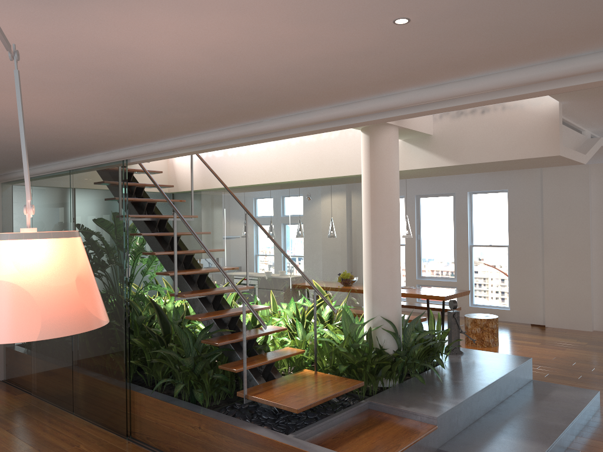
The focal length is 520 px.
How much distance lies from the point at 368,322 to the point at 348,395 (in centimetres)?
63

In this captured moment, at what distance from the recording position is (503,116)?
4.56 metres

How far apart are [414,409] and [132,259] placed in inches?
141

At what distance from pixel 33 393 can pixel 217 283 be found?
104 inches

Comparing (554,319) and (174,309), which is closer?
(174,309)

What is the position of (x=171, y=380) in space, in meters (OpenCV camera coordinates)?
(-1.01, 1.20, 4.06)

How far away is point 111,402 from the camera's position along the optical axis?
14.5 ft

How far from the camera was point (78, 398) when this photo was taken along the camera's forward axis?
4791 millimetres

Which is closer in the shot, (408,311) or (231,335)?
(231,335)

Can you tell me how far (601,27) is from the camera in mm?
1718

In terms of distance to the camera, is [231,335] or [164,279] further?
[164,279]

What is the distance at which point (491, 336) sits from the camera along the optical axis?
23.9ft

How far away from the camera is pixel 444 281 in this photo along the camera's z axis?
10.0 meters

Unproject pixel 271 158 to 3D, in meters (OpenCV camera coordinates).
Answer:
(-0.36, -0.83, 6.39)

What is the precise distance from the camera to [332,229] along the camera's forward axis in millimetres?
5977

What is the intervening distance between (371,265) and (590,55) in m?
2.75

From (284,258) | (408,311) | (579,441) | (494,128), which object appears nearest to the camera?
(579,441)

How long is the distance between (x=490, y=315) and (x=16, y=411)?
602 centimetres

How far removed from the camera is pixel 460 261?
385 inches

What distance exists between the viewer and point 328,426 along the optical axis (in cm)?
363

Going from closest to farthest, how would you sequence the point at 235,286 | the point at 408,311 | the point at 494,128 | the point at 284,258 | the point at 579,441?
1. the point at 235,286
2. the point at 579,441
3. the point at 494,128
4. the point at 284,258
5. the point at 408,311

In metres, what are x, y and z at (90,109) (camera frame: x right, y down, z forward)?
(-1.11, -0.61, 2.75)

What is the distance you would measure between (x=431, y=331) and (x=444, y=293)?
3268 mm
